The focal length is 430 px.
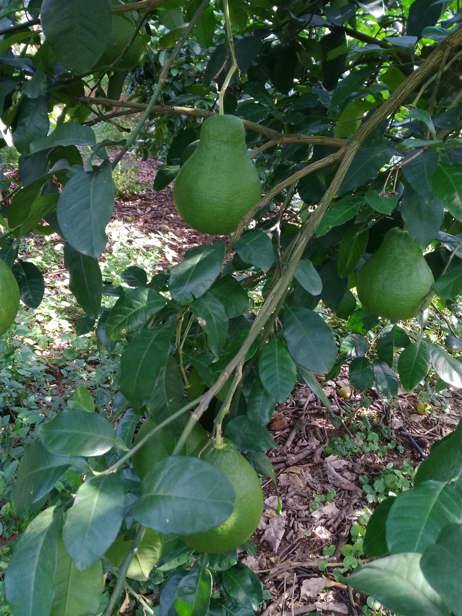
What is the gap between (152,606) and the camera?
4.57 feet

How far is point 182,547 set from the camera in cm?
78

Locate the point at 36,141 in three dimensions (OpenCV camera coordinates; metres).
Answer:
(-0.31, -0.26, 0.67)

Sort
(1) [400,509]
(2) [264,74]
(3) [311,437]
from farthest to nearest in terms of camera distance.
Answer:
1. (3) [311,437]
2. (2) [264,74]
3. (1) [400,509]

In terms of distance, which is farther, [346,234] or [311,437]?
[311,437]

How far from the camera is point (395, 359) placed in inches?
92.3

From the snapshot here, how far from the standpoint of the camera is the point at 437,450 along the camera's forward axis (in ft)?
2.09

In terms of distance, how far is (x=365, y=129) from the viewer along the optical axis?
2.72ft

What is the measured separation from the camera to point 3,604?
3.96 ft

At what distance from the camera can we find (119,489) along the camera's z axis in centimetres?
47

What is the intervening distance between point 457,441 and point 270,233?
3211 millimetres

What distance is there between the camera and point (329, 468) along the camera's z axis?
2094 mm

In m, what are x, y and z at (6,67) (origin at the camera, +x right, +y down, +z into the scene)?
(-0.50, -0.53, 0.94)

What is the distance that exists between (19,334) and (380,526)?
2.39 metres

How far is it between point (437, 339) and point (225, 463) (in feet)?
8.77

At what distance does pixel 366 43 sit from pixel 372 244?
0.77m

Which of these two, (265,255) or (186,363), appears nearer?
(265,255)

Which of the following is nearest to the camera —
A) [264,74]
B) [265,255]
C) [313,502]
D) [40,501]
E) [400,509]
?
[400,509]

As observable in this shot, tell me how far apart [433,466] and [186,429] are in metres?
0.36

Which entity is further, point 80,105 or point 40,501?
point 80,105

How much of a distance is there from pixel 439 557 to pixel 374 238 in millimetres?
840

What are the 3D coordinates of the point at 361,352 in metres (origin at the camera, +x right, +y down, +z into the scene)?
(0.46, 0.16, 1.49)

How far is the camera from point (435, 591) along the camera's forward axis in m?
0.35
